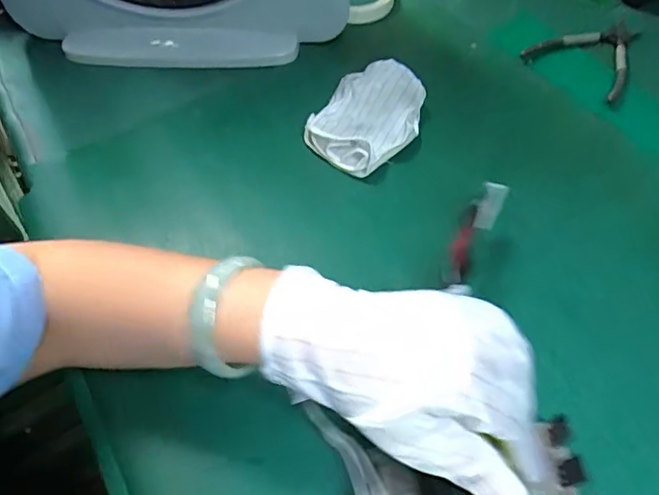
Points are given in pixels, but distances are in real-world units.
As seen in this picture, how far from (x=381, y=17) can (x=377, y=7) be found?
13 mm

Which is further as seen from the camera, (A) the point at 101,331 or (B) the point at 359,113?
(B) the point at 359,113

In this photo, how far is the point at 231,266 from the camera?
0.941 ft

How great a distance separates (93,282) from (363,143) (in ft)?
0.818

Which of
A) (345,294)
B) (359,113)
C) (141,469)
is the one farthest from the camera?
(359,113)

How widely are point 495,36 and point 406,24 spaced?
0.101m

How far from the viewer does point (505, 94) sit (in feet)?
1.743

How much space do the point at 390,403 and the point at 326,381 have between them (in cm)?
3.4

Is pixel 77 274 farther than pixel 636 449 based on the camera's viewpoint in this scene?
No

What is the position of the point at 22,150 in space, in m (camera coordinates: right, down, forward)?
(-0.286, -0.090, 0.477)

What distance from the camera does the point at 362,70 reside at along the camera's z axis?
1.708ft

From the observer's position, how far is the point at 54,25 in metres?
0.550

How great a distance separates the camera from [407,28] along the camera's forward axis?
584 mm

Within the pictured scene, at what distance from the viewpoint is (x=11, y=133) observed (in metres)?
0.503

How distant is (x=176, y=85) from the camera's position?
1.772 ft

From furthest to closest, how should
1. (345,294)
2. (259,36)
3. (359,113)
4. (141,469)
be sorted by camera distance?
(259,36) → (359,113) → (141,469) → (345,294)

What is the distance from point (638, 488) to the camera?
0.326 m

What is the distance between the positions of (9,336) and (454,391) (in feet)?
0.733

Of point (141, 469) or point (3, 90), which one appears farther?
point (3, 90)

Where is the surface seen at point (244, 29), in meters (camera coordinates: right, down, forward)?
(-0.088, -0.226, 0.533)

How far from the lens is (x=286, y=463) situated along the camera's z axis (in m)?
0.331

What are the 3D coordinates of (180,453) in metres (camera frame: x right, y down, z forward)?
(-0.095, 0.132, 0.329)

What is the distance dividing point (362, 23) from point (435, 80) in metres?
0.129
